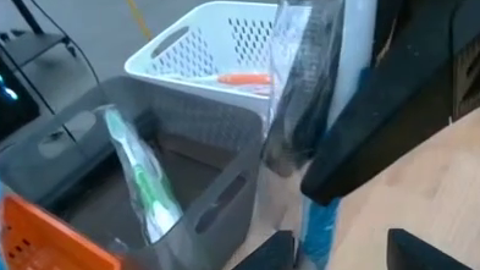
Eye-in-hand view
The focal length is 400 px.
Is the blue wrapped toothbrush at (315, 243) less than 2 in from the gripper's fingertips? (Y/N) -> Y.
